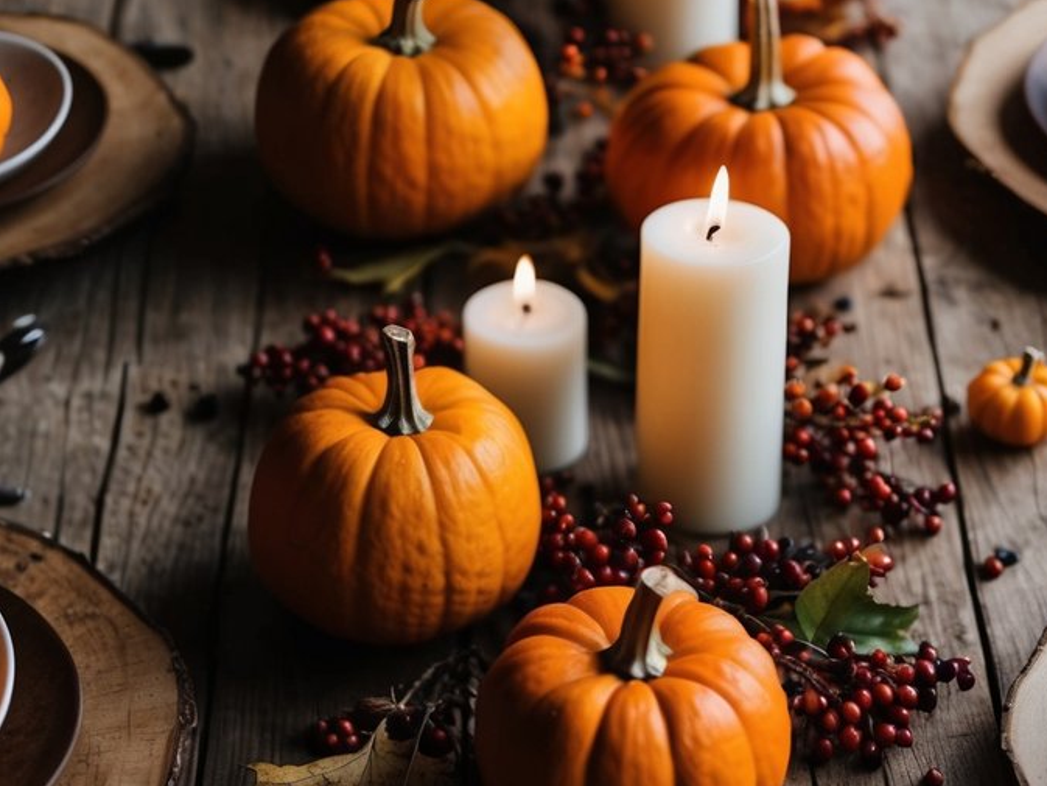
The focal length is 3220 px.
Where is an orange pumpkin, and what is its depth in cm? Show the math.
Location: (770, 137)
Opposite edges: (618, 108), (910, 171)
Apparent size = √((910 - 618)² + (171 - 108)²) = 299 px
True size ≈ 15.7 cm
Distance = focal length · true size / apparent size = 3220 · 15.7 / 299 = 169.1 cm
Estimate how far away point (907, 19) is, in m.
1.961
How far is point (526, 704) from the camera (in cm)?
133.7
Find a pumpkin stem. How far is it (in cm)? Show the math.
Location: (402, 386)
Opposite edges: (395, 322), (405, 433)
Apparent size = √((405 - 395)² + (433 - 322)²) = 111 px
True size ≈ 5.0 cm
Distance = focal length · true size / apparent size = 3220 · 5.0 / 111 = 145.0 cm
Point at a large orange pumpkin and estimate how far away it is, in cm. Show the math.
Location: (394, 501)
Opposite edges: (269, 589), (515, 417)
Apparent size = √((515 - 269)² + (589 - 417)²) = 300 px
True size ≈ 13.5 cm
Distance = focal length · true size / apparent size = 3220 · 13.5 / 300 = 144.9 cm
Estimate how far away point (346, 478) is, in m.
1.444
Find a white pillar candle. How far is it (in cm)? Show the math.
Location: (711, 360)
Opposite edges: (711, 529), (722, 170)
Apparent size = √((722 - 711)² + (529 - 170)²) = 359 px
True size ≈ 16.9 cm
Distance = focal length · true size / apparent size = 3220 · 16.9 / 359 = 151.6 cm
